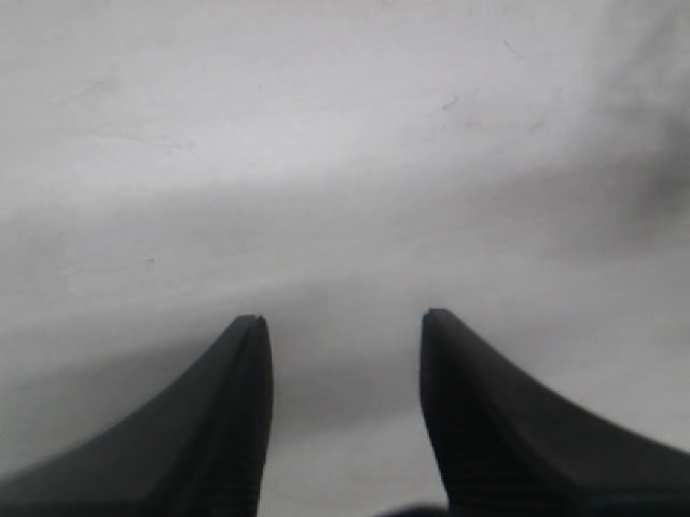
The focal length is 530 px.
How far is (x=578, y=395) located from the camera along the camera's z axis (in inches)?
9.51

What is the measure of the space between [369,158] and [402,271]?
49 millimetres

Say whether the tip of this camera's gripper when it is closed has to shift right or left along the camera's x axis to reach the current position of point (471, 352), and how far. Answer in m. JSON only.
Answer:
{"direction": "right", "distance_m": 0.021}

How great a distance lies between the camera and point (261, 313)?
0.21 meters

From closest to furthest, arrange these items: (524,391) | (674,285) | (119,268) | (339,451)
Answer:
(524,391)
(119,268)
(339,451)
(674,285)

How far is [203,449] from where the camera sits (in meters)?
0.07

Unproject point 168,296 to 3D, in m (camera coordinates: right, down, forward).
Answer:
(-0.067, 0.024, 0.205)

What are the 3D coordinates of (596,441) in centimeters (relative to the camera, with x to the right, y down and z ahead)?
(3.1, 2.5, 6.5)

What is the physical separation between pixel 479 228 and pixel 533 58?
7.6 centimetres

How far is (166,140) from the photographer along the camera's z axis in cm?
20.2

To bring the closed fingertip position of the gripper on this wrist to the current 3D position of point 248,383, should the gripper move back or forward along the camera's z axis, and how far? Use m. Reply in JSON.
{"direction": "back", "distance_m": 0.023}

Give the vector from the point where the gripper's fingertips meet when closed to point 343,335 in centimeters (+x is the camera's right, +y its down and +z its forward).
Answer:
(-0.2, 1.0, 10.0)

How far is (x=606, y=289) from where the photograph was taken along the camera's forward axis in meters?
0.24

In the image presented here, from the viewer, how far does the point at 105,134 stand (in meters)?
0.20

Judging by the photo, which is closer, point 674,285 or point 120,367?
point 120,367

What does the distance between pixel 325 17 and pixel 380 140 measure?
0.05m

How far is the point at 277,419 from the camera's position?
21.6 cm

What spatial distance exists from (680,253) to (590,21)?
114 millimetres

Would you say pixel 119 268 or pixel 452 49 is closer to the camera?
pixel 119 268

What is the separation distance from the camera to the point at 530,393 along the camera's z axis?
0.264ft

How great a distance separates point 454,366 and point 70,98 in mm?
173

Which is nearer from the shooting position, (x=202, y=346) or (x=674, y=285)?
(x=202, y=346)

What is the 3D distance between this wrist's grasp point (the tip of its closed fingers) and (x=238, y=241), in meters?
0.10

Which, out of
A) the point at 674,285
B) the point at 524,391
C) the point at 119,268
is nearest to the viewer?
the point at 524,391

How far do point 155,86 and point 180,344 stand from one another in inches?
3.88

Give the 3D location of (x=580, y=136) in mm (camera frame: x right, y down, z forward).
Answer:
(105, -43, 236)

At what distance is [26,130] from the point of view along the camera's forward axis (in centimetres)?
19.3
